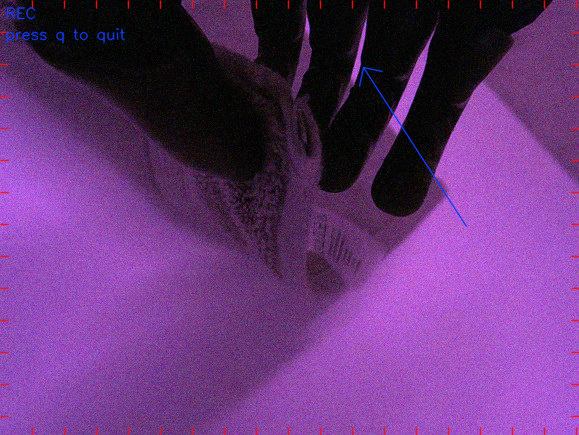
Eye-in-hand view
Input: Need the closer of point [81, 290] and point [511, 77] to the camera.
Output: point [81, 290]
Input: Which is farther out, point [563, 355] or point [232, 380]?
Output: point [563, 355]
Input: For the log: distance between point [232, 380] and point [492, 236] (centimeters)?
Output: 35.8 cm
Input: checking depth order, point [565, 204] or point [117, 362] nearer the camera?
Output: point [117, 362]
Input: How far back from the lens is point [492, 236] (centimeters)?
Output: 43.8 cm
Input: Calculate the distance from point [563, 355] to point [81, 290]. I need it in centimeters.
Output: 49.1 cm
